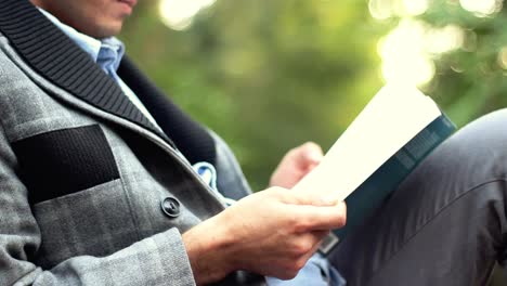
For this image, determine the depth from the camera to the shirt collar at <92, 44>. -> ~1.41 metres.
